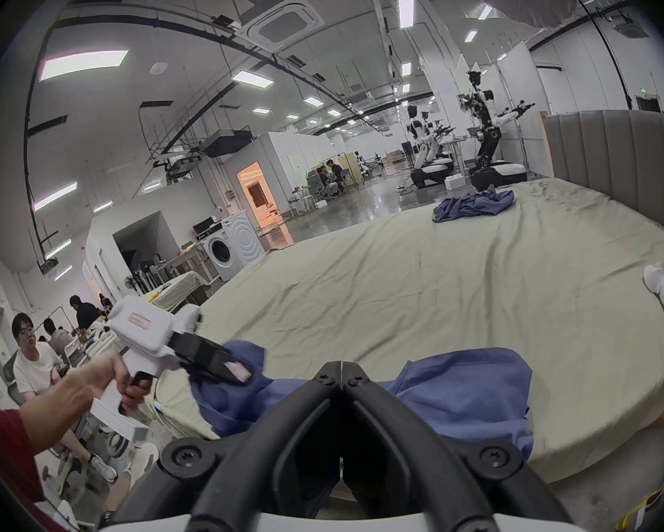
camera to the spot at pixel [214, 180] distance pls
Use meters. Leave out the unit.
6.973

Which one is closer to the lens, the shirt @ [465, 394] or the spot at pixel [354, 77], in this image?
shirt @ [465, 394]

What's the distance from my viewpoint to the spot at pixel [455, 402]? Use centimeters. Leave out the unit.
18.1

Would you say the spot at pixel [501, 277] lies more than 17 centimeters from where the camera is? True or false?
true

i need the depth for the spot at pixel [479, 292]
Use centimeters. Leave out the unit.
38.0

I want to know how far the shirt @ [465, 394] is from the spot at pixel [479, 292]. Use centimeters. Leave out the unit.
26.4

